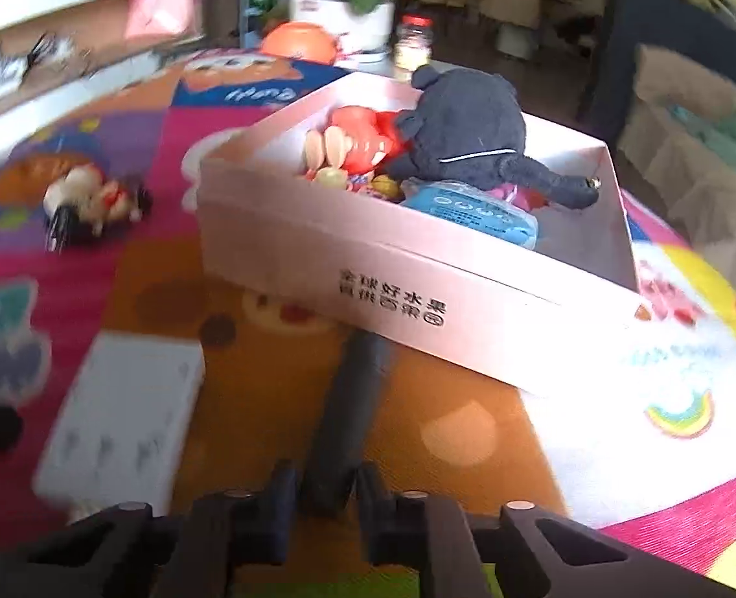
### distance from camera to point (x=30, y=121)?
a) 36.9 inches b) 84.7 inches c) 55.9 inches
c

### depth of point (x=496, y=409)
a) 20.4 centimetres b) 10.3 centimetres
a

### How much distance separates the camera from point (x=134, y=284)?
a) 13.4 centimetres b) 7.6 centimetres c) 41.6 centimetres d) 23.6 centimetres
d

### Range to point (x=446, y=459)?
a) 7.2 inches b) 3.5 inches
a

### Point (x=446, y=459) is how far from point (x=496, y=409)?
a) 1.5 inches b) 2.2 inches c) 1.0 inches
a

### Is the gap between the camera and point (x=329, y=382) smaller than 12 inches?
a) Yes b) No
a

